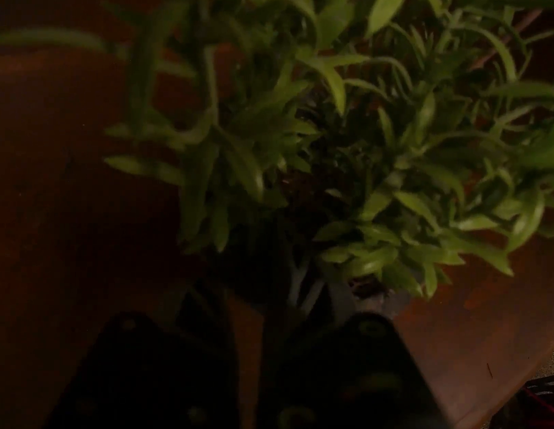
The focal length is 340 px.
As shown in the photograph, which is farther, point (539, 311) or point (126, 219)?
point (539, 311)

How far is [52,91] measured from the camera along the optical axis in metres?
0.175

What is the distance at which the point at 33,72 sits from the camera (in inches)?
6.93

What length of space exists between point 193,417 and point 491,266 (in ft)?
0.718

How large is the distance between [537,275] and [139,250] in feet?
0.850

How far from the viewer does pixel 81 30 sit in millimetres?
182

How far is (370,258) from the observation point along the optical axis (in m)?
0.104

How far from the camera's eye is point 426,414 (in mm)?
61

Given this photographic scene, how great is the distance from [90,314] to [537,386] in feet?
4.101

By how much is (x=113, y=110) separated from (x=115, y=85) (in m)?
0.021

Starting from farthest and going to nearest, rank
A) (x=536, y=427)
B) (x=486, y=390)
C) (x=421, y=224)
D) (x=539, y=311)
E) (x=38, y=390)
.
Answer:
(x=536, y=427), (x=539, y=311), (x=486, y=390), (x=38, y=390), (x=421, y=224)

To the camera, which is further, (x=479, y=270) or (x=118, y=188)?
(x=479, y=270)

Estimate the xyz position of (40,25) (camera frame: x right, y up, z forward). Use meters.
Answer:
(-0.145, 0.114, 0.167)

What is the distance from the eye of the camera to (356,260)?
0.348ft

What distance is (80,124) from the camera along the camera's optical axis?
17.2 centimetres

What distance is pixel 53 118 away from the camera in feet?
0.552

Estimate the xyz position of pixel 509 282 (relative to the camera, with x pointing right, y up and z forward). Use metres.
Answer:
(0.152, -0.047, 0.213)

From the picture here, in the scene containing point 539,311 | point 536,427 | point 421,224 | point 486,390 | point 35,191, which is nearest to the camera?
point 421,224

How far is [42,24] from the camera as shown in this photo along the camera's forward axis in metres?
0.166

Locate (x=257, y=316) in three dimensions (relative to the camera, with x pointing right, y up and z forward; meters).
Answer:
(-0.008, -0.047, 0.158)

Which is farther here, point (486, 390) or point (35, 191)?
point (486, 390)

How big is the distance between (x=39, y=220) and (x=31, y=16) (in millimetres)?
127

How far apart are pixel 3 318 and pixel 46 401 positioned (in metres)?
0.039
